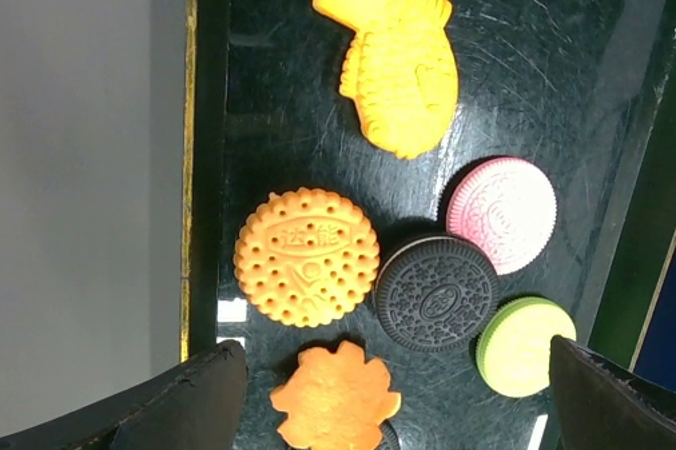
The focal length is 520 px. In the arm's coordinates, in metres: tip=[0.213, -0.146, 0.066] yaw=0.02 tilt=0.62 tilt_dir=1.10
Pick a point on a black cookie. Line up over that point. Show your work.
Black cookie: at (436, 289)
Spot straight below the gripper: (361, 303)
Error right in the image ~ 0.026 m
Error up in the image ~ 0.004 m
Image right, in the arm's axes = (cos(yaw), sin(yaw)) = (cos(0.02), sin(0.02)) = (1.000, 0.020)
Image up, in the arm's axes = (-sin(yaw), cos(yaw)) = (-0.020, 1.000)
Move = error right * image right + error up * image up = 0.026 * (1.000, 0.020) + 0.004 * (-0.020, 1.000) = (0.026, 0.005) m
Goal = tip + move = (0.213, -0.146) + (0.026, 0.005) = (0.239, -0.141) m
Distance to move = sqrt(0.026**2 + 0.005**2) = 0.026 m
Lined up before moving (within 0.02 m)? 0.026 >= 0.02, so no
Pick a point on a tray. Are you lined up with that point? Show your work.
Tray: at (569, 50)
Spot straight below the gripper: (361, 303)
Error right in the image ~ 0.082 m
Error up in the image ~ 0.084 m
Image right, in the arm's axes = (cos(yaw), sin(yaw)) = (cos(0.02), sin(0.02)) = (1.000, 0.020)
Image up, in the arm's axes = (-sin(yaw), cos(yaw)) = (-0.020, 1.000)
Move = error right * image right + error up * image up = 0.082 * (1.000, 0.020) + 0.084 * (-0.020, 1.000) = (0.080, 0.086) m
Goal = tip + move = (0.213, -0.146) + (0.080, 0.086) = (0.293, -0.060) m
Distance to move = sqrt(0.080**2 + 0.086**2) = 0.117 m
Lined up (within 0.02 m)? 0.117 >= 0.02, so no
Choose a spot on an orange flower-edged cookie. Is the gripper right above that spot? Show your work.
Orange flower-edged cookie: at (335, 399)
Spot straight below the gripper: (361, 303)
Error right in the image ~ -0.012 m
Error up in the image ~ -0.034 m
Image right, in the arm's axes = (cos(yaw), sin(yaw)) = (cos(0.02), sin(0.02)) = (1.000, 0.020)
Image up, in the arm's axes = (-sin(yaw), cos(yaw)) = (-0.020, 1.000)
Move = error right * image right + error up * image up = -0.012 * (1.000, 0.020) + (-0.034) * (-0.020, 1.000) = (-0.011, -0.034) m
Goal = tip + move = (0.213, -0.146) + (-0.011, -0.034) = (0.202, -0.180) m
Distance to move = sqrt((-0.011)**2 + (-0.034)**2) = 0.036 m
Lined up (within 0.02 m)? 0.036 >= 0.02, so no
